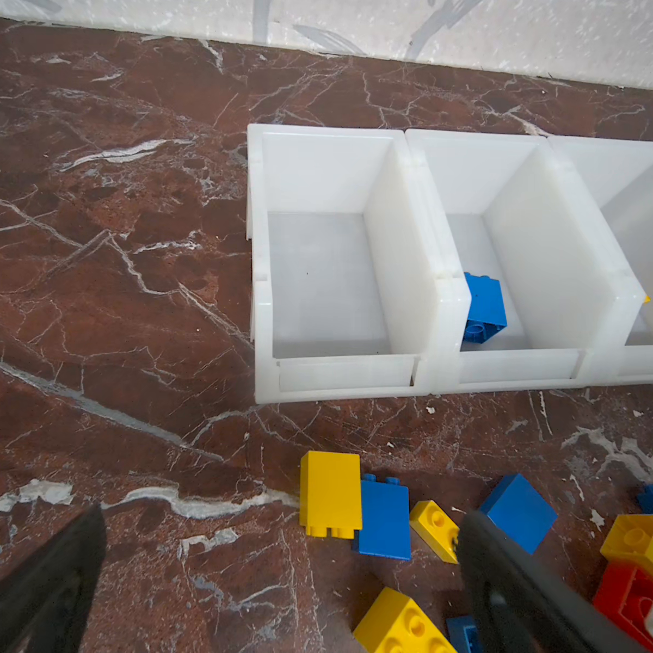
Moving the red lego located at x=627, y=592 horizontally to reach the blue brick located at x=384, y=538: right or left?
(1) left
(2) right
1
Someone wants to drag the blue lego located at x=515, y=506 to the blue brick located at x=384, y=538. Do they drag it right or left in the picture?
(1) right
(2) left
2
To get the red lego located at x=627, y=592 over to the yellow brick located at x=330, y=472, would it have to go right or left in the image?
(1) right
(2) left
2
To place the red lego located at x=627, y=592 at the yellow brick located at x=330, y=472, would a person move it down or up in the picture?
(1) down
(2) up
2
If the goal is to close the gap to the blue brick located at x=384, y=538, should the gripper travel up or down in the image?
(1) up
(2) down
2
